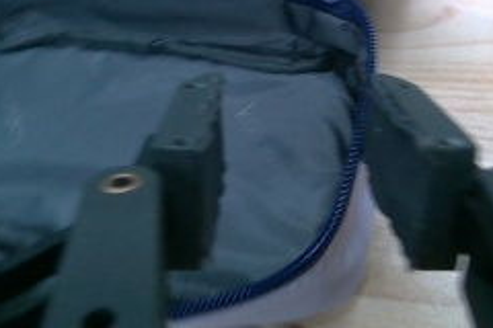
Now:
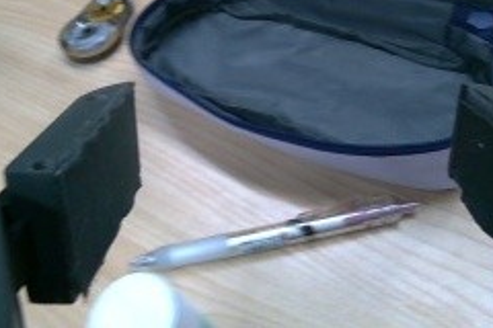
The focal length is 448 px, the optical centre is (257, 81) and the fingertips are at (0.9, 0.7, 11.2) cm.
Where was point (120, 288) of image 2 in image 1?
out of view
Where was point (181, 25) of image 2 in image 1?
out of view
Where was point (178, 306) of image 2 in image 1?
out of view
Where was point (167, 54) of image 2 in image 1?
out of view
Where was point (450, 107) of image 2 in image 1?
[314, 137]
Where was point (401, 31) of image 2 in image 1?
[227, 24]
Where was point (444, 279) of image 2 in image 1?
out of view
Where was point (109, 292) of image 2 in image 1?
out of view
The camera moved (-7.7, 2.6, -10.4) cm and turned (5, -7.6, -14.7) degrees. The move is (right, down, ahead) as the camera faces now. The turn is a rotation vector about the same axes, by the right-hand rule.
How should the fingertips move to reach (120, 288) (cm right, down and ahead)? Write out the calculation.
Same point in image 1: out of view, so can't triangulate
Depth ≈ 12.6 cm
Right of the camera = (x - centre x) · depth / focal length = (120 - 257) · 12.6 / 448 = -3.9 cm
Down from the camera = (y - centre y) · depth / focal length = (288 - 81) · 12.6 / 448 = 5.8 cm
From the fingertips = (right, down, depth) - fingertips = (-3.9, 5.8, 12.6) - (0.9, 0.7, 11.2) = (-4.8, 5.1, 1.4) cm
Would the fingertips close on that exact spot? no
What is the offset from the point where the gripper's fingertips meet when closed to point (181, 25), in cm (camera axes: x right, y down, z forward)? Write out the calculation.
Same point in image 1: out of view, so can't triangulate
Depth ≈ 33.9 cm
Right of the camera = (x - centre x) · depth / focal length = (181 - 257) · 33.9 / 448 = -5.8 cm
Down from the camera = (y - centre y) · depth / focal length = (25 - 81) · 33.9 / 448 = -4.2 cm
From the fingertips = (right, down, depth) - fingertips = (-5.8, -4.2, 33.9) - (0.9, 0.7, 11.2) = (-6.7, -4.9, 22.7) cm
Would the fingertips close on that exact spot? no
